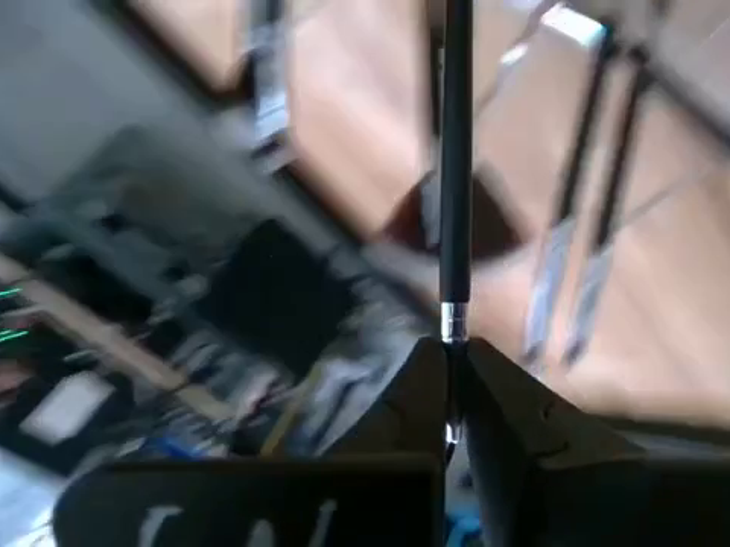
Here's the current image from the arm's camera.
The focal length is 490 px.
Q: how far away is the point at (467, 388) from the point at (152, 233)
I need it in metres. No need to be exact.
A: approximately 3.02 m
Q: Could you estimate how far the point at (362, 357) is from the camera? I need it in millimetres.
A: approximately 3215 mm
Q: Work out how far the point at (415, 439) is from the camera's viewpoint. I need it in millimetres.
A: approximately 63 mm
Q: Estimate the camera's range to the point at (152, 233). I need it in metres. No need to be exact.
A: approximately 2.85 m
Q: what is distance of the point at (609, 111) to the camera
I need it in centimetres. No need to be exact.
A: approximately 20 cm
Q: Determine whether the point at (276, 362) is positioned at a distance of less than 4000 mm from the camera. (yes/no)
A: yes
